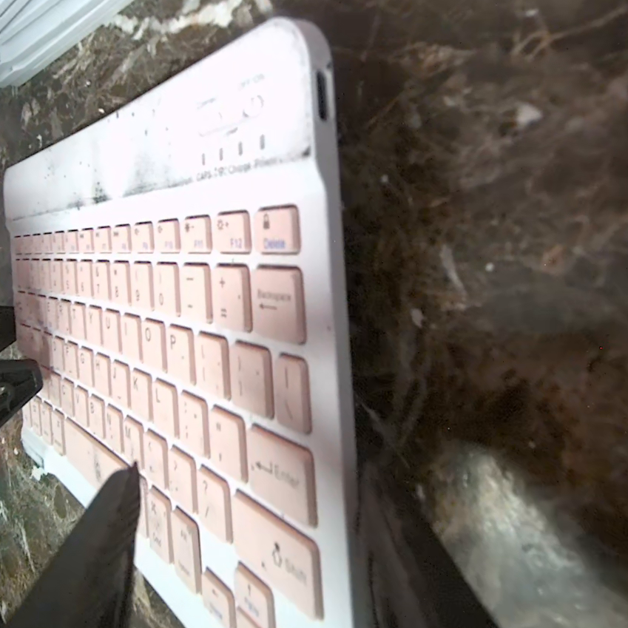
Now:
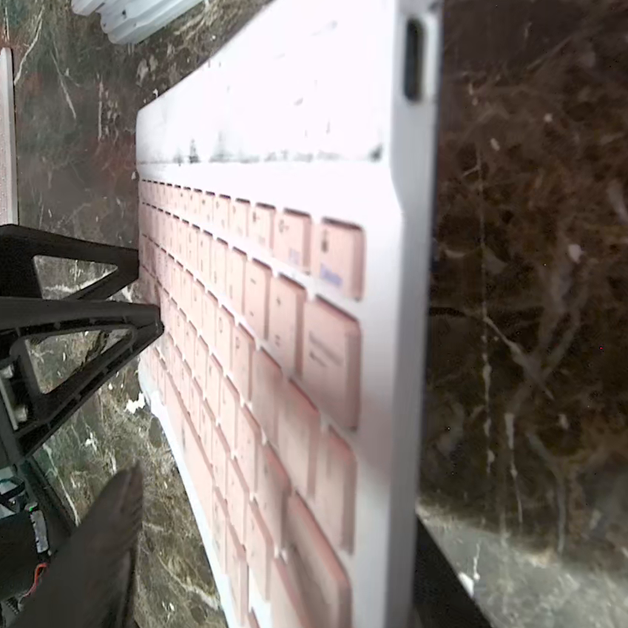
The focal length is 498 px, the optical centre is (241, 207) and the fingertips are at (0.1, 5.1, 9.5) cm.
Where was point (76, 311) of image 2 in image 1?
out of view
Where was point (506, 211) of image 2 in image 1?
[356, 273]
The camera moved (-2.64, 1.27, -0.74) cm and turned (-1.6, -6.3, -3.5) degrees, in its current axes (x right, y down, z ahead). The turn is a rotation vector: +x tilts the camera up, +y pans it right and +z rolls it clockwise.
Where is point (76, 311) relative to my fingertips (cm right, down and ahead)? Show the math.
In image 1: out of view, so can't triangulate
Depth by eye ≈ 21.2 cm
Right of the camera ≈ -7.0 cm
Down from the camera ≈ 4.1 cm
From the fingertips = (right, down, depth) − fingertips = (-7.0, 4.1, 21.2) − (0.1, 5.1, 9.5) = (-7.1, -1.0, 11.7) cm
Would closing now pinch that exact spot? no
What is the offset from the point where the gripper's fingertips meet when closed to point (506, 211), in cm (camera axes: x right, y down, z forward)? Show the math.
In image 1: (356, 273)
Lens distortion: small
Without the rotation = (356, 273) rotated by (1.6, 6.3, 3.5) degrees = (411, 270)
Disparity in x = 411 − 506 = -95 px
Pixels from centre = 411 − 241 = 170 px
Depth = (focal length × move right − pixels from centre × move ahead) ÷ disparity = (498 × (-2.64) − 170 × (-0.74)) ÷ (-95) = (-1314.72 − (-125.8)) ÷ (-95) = -1188.92 ÷ (-95) = 12.5 cm
Right of the camera = (x − centre x) × depth ÷ focal length = (506 − 241) × 12.5 ÷ 498 = 6.7 cm
Down from the camera = (y − centre y) × depth ÷ focal length = (211 − 207) × 12.5 ÷ 498 = 0.1 cm
From the fingertips = (right, down, depth) − fingertips = (6.7, 0.1, 12.5) − (0.1, 5.1, 9.5) = (6.6, -5.0, 3.0) cm
Would closing now pinch that exact spot? no
